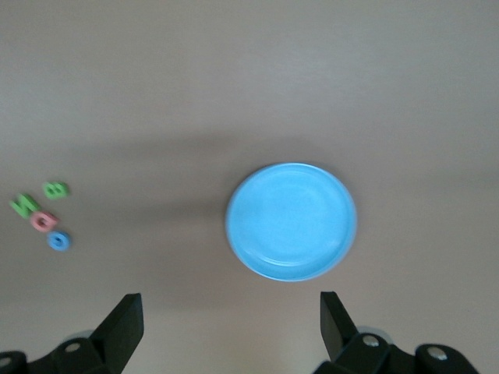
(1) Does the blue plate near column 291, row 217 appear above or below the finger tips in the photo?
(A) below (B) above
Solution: (B) above
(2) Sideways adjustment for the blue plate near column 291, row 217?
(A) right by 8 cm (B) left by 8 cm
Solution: (A) right by 8 cm
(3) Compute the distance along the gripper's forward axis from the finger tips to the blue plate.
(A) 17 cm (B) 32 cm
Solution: (B) 32 cm
